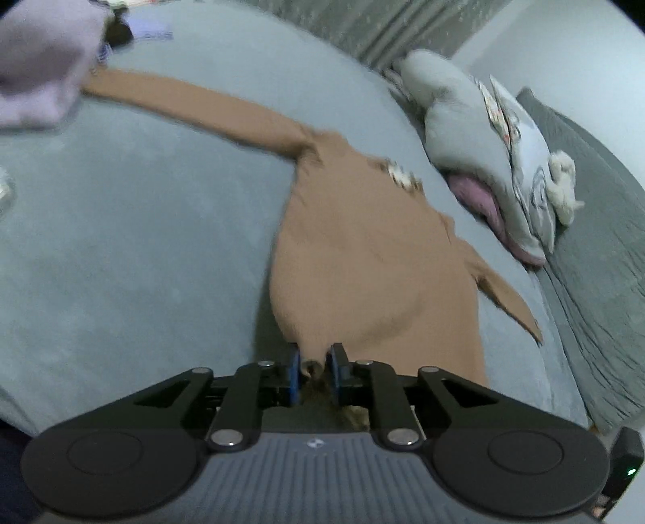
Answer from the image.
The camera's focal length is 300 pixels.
Find the depth of the spot at pixel <558, 198>. Tell me briefly.
The depth is 28.9 inches.
The spot at pixel <207, 348> is how far from the camera? Tell me briefly.
It's about 8.0 inches away.
distance from camera to the spot at pixel <406, 141>? Tell me briefly.
I'd estimate 30.7 inches.
